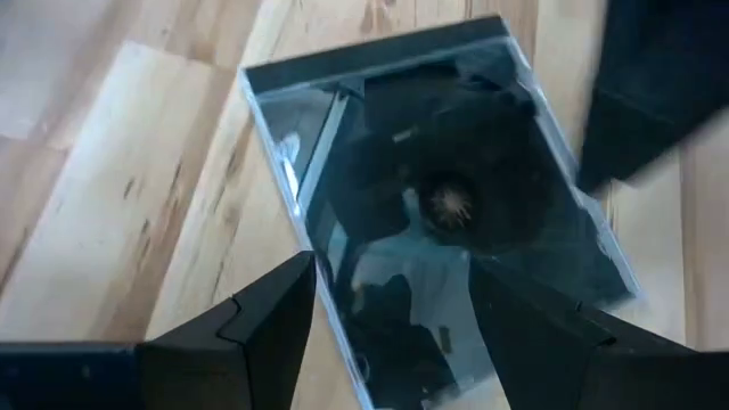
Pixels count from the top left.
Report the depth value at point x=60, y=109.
Approximately 12.9 cm

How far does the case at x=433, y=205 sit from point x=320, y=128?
Approximately 5.5 cm

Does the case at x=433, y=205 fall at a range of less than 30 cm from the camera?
Yes

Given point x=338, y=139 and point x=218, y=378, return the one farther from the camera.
Point x=338, y=139

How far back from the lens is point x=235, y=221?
Approximately 13.4 cm

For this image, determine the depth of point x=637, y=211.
Approximately 17.5 cm

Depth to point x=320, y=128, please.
Approximately 14.8 cm

